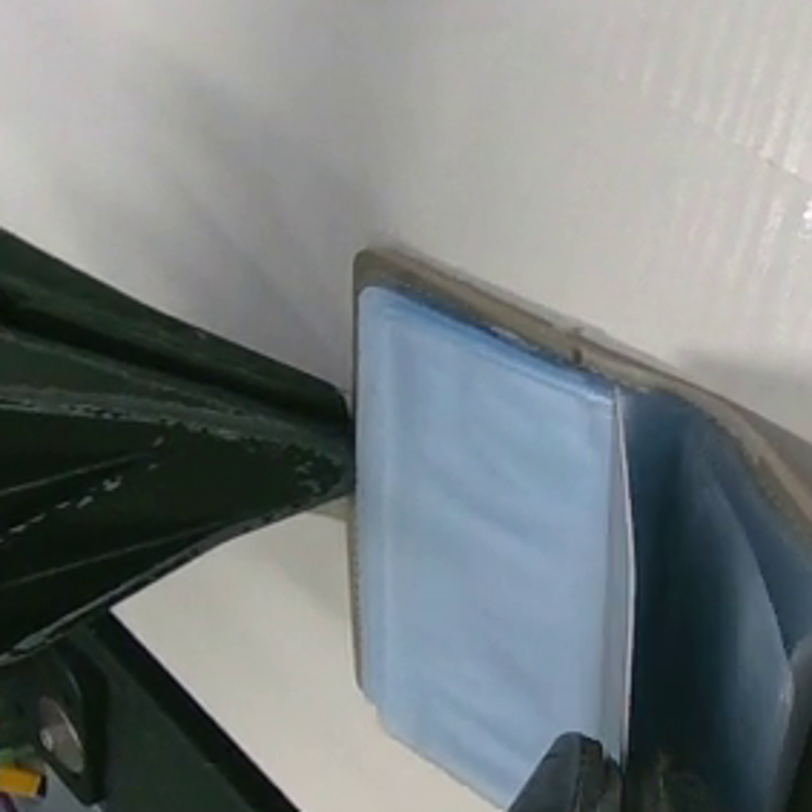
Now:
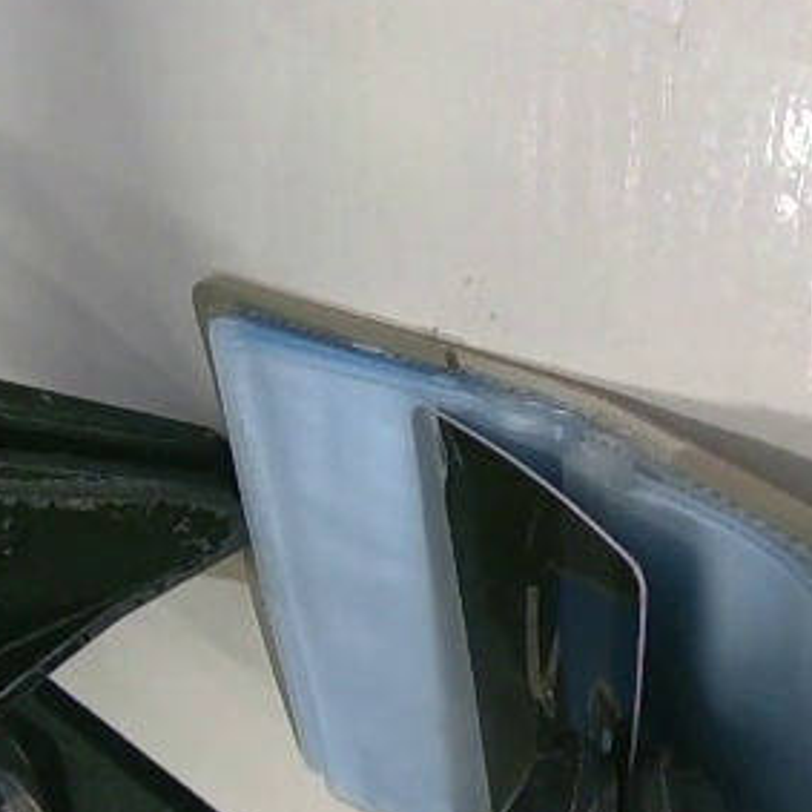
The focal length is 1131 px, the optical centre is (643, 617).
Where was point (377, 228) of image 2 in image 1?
[551, 232]
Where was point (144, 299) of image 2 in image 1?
[312, 257]
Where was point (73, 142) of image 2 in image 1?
[280, 110]
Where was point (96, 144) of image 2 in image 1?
[302, 117]
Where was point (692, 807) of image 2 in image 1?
on the gripper
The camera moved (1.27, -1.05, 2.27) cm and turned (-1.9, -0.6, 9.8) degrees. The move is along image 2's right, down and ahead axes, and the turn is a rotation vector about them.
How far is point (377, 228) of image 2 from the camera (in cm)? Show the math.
In image 1: (551, 232)
Lens distortion: small
Without the rotation = (551, 232) rotated by (1.9, 0.6, -9.8) degrees = (494, 211)
Shift in x = 494 - 377 = 117 px
Pixels from centre = 494 - 643 = -149 px
Depth = (focal length × move right - pixels from centre × move ahead) / shift = (1131 × 1.27 - (-149) × 2.27) / 117 = (1436.37 - (-338.23)) / 117 = 1774.6 / 117 = 15.2 cm
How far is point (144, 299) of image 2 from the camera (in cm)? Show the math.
In image 1: (312, 257)
Lens distortion: small
Without the rotation = (312, 257) rotated by (1.9, 0.6, -9.8) degrees = (261, 278)
Shift in x = 261 - 144 = 117 px
Pixels from centre = 261 - 643 = -382 px
Depth = (focal length × move right - pixels from centre × move ahead) / shift = (1131 × 1.27 - (-382) × 2.27) / 117 = (1436.37 - (-867.14)) / 117 = 2303.51 / 117 = 19.7 cm
